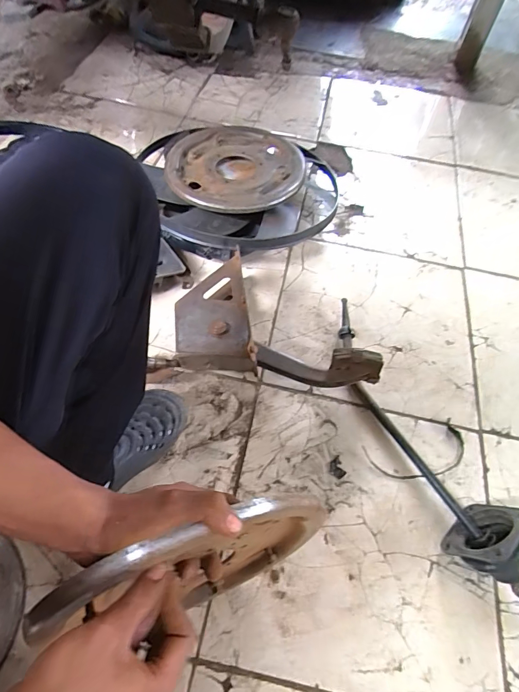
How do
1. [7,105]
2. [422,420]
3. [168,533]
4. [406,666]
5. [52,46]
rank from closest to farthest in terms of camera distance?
1. [168,533]
2. [406,666]
3. [422,420]
4. [7,105]
5. [52,46]

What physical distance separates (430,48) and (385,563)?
4.474 ft

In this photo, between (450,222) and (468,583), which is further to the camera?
(450,222)

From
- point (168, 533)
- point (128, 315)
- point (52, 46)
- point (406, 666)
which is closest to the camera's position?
point (168, 533)

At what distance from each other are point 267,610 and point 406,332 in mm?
528

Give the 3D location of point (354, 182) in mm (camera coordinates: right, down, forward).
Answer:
(234, -402, 951)

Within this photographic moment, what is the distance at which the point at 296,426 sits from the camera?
2.167 feet

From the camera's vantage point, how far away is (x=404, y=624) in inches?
20.61

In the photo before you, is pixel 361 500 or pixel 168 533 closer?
pixel 168 533

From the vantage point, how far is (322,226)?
2.576ft

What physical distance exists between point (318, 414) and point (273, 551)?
9.88 inches

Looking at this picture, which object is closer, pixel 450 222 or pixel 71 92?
pixel 450 222

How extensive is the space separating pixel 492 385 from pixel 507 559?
309 millimetres

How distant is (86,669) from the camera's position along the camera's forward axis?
9.23 inches

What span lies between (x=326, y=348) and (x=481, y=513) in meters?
0.359

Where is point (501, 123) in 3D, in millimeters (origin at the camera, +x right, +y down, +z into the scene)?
(652, -598, 1041)

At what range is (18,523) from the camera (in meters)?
0.285

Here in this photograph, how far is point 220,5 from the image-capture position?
0.566 m

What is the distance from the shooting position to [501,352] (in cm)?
73.3

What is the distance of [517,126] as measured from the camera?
3.398ft

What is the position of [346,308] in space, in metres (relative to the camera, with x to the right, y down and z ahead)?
(0.170, -0.073, 0.754)

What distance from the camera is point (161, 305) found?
2.505ft

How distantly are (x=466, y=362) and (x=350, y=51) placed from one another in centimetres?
103.9
